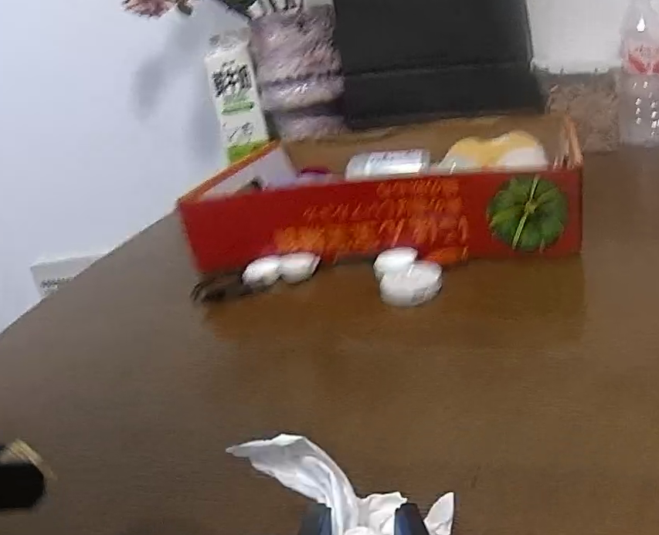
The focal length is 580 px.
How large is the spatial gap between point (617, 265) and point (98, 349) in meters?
0.40

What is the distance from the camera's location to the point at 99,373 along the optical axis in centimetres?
38.6

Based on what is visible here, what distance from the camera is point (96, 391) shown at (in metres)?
0.36

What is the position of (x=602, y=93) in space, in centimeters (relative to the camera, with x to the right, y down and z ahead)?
(33.7, -23.6, 65.2)

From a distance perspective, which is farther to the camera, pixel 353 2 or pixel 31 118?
pixel 31 118

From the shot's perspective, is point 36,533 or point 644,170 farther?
point 644,170

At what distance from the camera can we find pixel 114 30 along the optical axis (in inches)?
40.17

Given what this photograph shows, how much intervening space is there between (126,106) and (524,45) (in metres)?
0.77

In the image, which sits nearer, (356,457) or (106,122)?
(356,457)

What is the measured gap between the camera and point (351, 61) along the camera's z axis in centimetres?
76.7

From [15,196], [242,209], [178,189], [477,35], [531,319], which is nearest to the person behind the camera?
[531,319]

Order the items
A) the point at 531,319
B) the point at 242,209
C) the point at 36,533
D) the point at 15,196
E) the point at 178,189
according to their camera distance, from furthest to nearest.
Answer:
the point at 15,196 > the point at 178,189 > the point at 242,209 > the point at 531,319 > the point at 36,533

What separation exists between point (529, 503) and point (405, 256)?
0.806ft

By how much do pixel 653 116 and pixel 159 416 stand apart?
2.333 feet

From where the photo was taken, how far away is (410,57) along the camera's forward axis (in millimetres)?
730

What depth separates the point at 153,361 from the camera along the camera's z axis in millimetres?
383

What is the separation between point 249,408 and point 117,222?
1.02 m

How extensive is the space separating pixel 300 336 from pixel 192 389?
0.08m

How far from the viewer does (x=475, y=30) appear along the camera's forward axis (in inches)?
26.73

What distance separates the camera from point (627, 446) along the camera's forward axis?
21.9 centimetres

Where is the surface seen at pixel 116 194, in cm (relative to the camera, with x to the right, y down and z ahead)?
(-45.9, -17.2, 118.7)

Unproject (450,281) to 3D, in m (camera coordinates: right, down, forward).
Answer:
(0.085, 0.009, 0.401)

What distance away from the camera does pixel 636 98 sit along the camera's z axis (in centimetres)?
67.4
